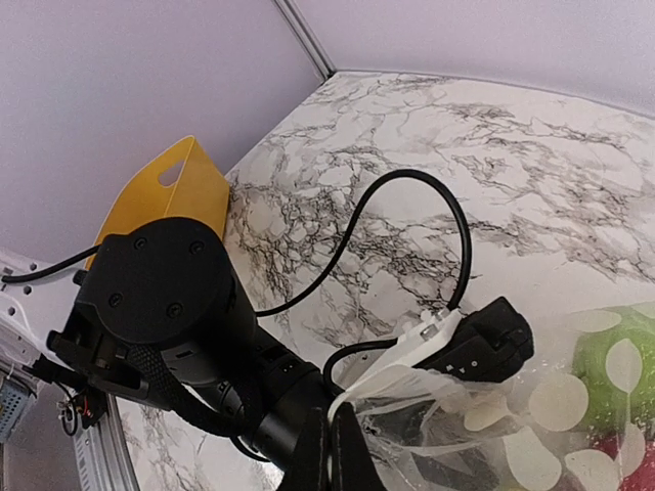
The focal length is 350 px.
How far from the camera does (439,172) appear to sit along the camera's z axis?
0.38 m

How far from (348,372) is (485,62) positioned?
45.6 cm

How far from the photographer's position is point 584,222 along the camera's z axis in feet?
0.82

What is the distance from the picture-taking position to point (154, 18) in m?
0.52

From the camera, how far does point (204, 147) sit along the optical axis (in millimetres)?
685

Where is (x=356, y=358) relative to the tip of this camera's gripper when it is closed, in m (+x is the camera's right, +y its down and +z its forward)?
(0.031, 0.049, 0.202)

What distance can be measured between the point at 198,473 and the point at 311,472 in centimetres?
32.3

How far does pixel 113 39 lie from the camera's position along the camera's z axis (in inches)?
19.39

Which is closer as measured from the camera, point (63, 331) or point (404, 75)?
point (63, 331)

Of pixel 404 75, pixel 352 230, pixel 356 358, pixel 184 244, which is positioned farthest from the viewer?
pixel 404 75

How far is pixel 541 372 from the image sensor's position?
0.678ft

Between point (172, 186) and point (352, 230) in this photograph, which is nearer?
point (352, 230)

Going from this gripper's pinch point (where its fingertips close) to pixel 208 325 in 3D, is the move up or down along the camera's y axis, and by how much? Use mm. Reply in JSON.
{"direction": "up", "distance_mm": 23}

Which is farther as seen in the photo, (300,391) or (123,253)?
(300,391)

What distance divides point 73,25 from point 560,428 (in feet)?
2.70

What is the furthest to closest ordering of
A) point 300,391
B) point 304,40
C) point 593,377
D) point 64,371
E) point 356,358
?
point 304,40 > point 64,371 > point 356,358 > point 593,377 > point 300,391

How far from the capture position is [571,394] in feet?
0.60

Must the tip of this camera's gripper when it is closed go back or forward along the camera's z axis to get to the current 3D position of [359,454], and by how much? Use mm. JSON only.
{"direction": "back", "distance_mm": 26}

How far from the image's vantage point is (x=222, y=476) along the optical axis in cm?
28.1

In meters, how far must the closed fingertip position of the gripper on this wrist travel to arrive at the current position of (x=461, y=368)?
0.06

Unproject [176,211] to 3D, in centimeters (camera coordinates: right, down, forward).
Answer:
(-17.8, -3.9, 41.5)

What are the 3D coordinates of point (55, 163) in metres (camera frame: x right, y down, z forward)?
(-0.488, -0.148, 0.516)

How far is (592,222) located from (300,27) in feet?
2.24

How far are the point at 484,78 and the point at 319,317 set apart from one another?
415 mm

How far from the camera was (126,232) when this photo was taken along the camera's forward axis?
0.57 meters

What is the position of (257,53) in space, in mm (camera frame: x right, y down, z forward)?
(-131, -400, 667)

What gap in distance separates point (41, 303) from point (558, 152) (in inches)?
18.25
